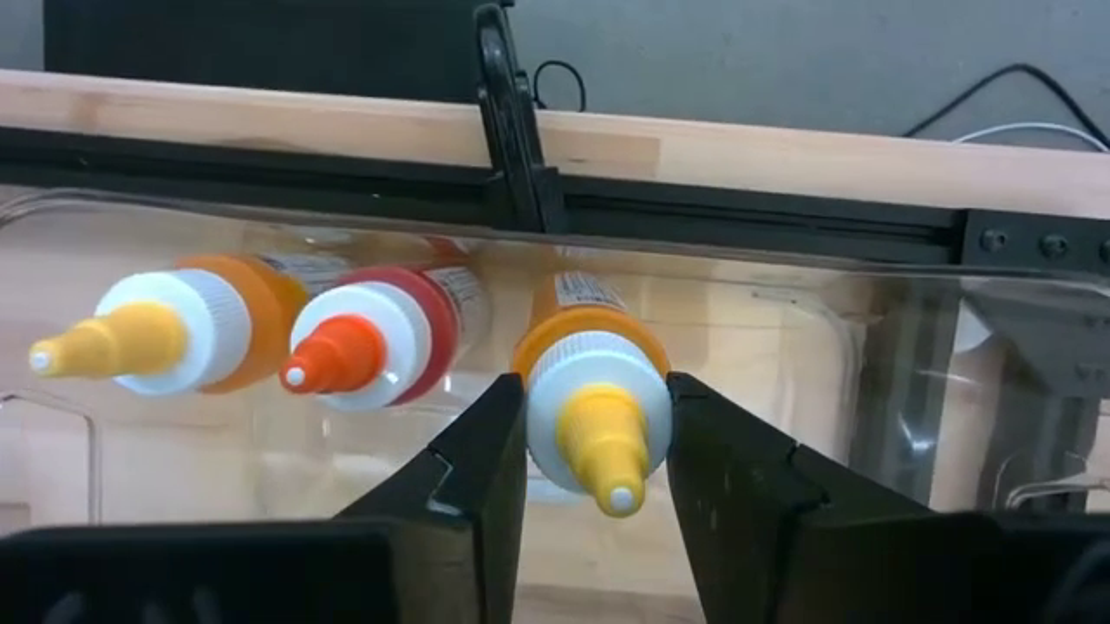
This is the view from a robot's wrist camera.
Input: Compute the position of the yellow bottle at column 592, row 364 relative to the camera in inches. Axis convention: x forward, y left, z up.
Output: (3.9, -0.3, -0.4)
